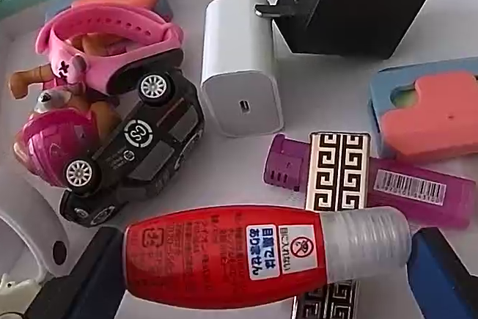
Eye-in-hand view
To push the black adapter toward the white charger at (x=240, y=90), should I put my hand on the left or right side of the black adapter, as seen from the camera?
right
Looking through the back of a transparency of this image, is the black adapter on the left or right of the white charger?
left
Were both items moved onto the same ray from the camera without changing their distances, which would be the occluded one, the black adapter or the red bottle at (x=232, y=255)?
the black adapter
